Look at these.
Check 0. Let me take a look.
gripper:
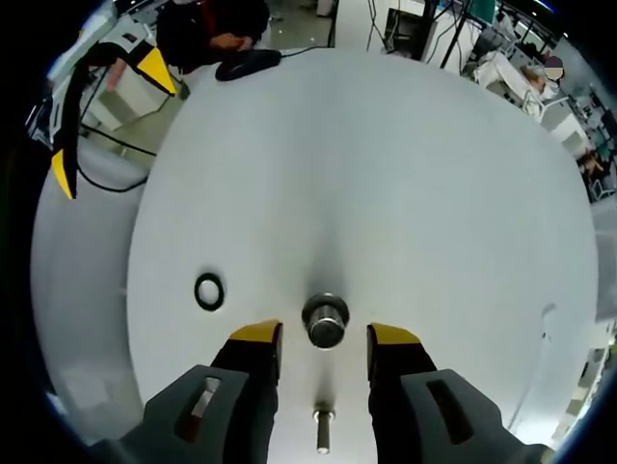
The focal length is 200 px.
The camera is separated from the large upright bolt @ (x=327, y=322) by 9.7 cm.
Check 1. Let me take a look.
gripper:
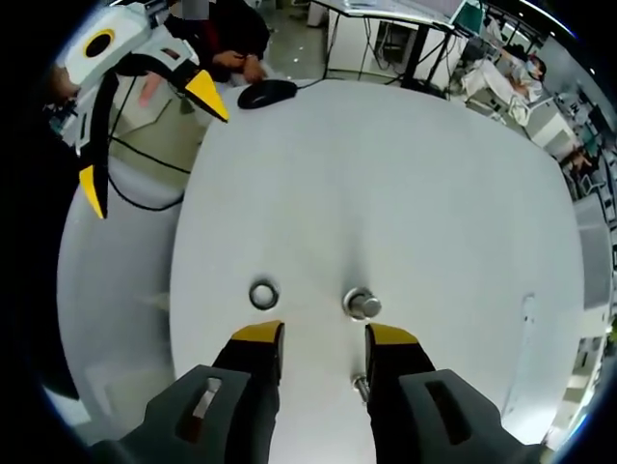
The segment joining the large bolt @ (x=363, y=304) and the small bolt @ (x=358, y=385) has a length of 10.7 cm.
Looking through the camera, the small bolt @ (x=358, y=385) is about 17.5 cm away.
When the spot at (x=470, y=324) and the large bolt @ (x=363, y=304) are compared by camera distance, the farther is the spot at (x=470, y=324).
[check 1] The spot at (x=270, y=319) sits 21.5 cm from the camera.
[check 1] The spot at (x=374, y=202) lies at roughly 25.4 cm from the camera.
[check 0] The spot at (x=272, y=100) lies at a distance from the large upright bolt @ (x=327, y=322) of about 25.3 cm.
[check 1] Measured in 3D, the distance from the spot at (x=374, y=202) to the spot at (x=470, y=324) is 22.4 cm.
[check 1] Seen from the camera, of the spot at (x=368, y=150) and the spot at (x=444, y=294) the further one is the spot at (x=368, y=150).
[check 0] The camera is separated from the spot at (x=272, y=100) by 21.6 cm.
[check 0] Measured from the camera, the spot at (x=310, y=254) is 17.0 cm away.
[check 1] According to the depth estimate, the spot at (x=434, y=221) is 24.8 cm from the camera.
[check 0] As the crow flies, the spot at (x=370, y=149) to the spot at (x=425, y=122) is 9.9 cm.
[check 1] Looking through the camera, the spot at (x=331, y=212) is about 25.0 cm away.
